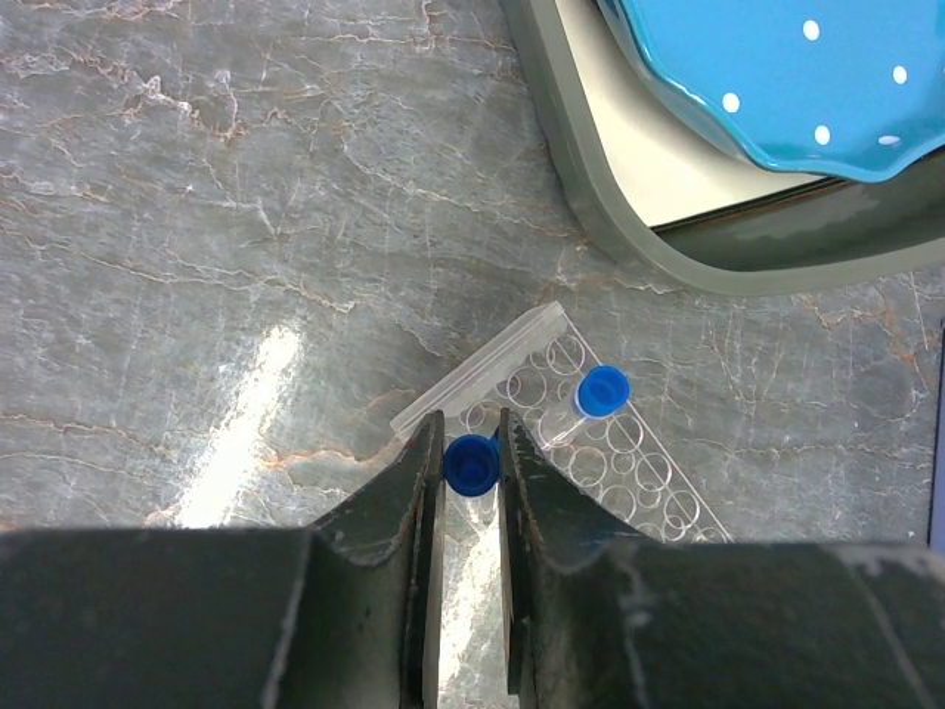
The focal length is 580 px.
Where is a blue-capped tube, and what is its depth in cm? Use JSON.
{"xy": [473, 466], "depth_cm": 13.2}
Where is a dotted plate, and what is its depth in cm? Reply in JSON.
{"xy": [770, 73], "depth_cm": 21.5}
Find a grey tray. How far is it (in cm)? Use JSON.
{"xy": [588, 192], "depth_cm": 19.0}
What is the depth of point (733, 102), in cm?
21.0
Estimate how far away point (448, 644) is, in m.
0.23
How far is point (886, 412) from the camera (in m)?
0.28
